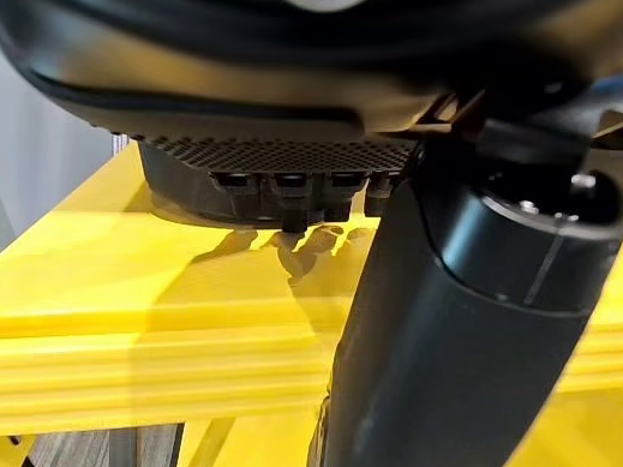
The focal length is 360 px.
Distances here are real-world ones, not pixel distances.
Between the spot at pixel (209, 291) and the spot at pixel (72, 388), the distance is 7 cm.
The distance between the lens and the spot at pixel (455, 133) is 6 cm.
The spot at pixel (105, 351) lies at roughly 14 cm from the camera.
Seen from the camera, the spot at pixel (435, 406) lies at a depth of 6 cm.
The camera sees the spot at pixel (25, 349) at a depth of 14 cm.
